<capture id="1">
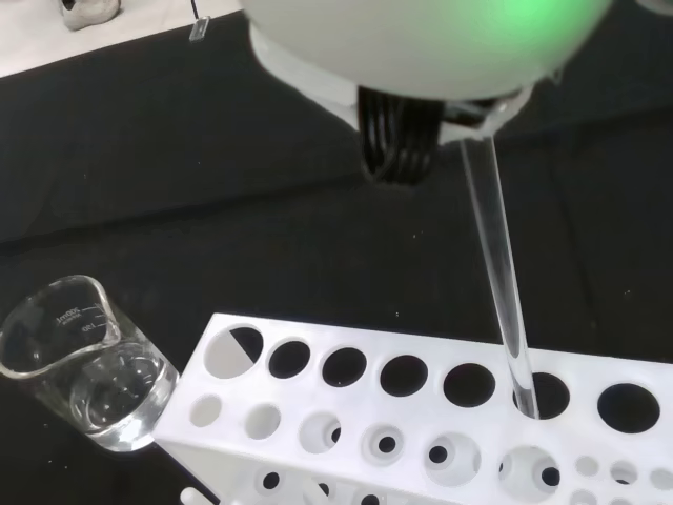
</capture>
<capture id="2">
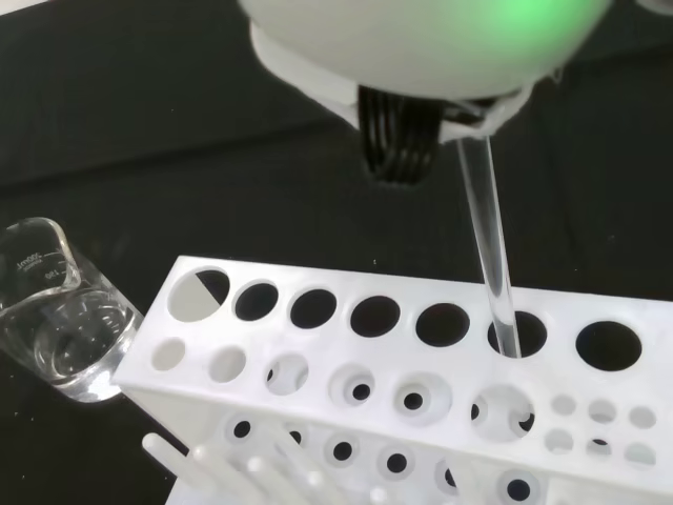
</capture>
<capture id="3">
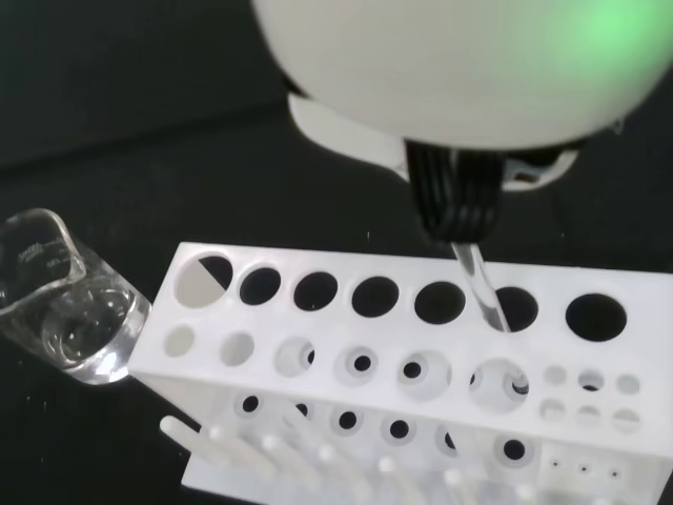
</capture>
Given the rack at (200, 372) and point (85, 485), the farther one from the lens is point (85, 485).
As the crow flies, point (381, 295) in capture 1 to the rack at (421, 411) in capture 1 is 16.9 centimeters.
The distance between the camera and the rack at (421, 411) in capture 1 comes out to 26.8 centimeters.
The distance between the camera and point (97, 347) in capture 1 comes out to 33.9 centimeters.
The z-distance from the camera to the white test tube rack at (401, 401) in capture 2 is 25.3 centimeters.
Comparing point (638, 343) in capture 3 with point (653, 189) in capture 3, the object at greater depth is point (653, 189) in capture 3.
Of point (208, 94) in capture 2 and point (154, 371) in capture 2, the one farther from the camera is point (208, 94) in capture 2.
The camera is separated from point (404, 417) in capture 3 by 25.8 centimeters.
